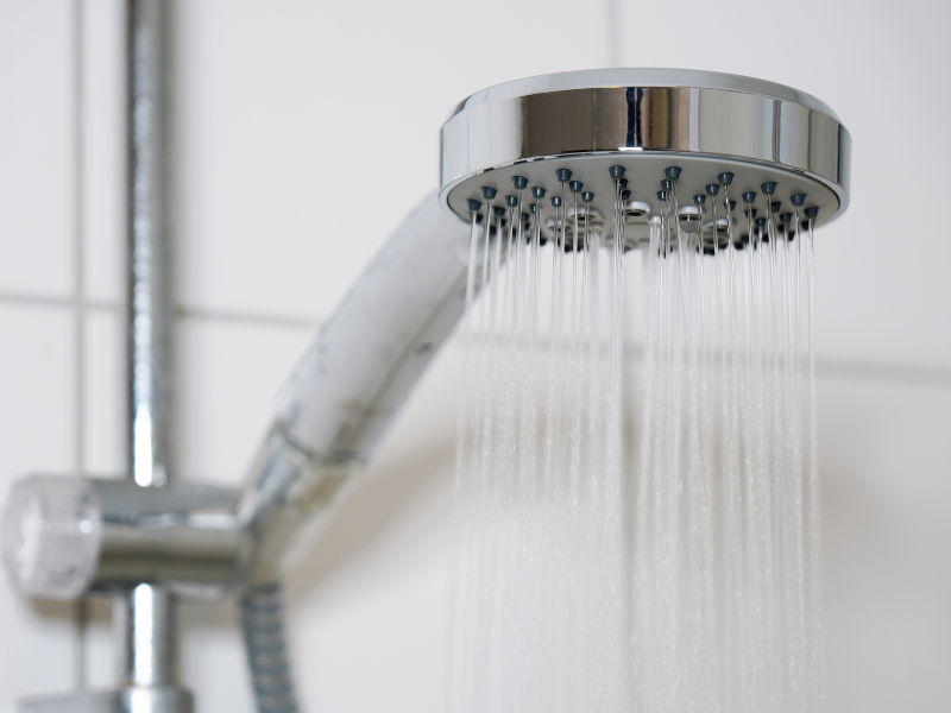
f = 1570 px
Prompt: So how long's the showerhead face plate seen at (647, 144)?
A) 11 cm
B) 20 cm
Response: A

Prompt: distance camera the showerhead face plate seen at (647, 144)
A) 42 cm
B) 60 cm
Response: A

